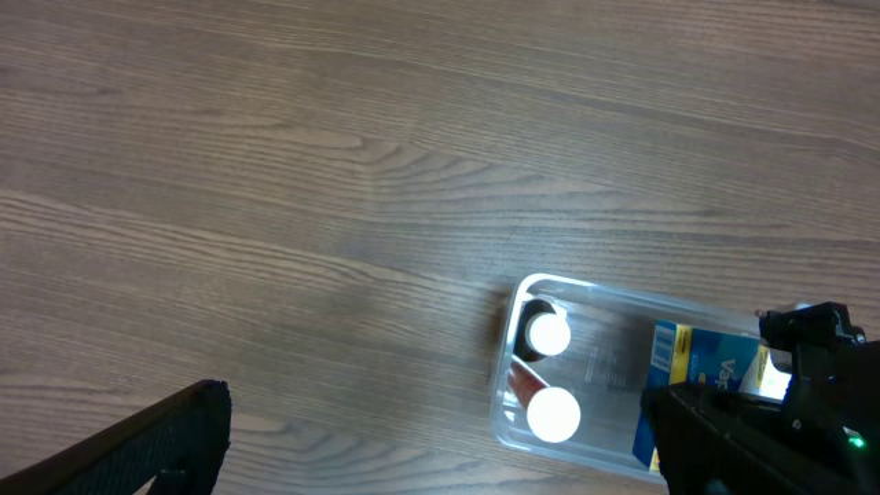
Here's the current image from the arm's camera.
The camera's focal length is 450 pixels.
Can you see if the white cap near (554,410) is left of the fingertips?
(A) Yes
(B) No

B

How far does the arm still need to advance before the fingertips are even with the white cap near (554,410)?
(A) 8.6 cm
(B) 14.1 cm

B

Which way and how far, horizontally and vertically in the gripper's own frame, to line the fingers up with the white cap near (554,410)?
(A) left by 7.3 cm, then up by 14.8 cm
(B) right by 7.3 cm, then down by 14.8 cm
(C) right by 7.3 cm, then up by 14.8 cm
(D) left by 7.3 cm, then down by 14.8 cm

B

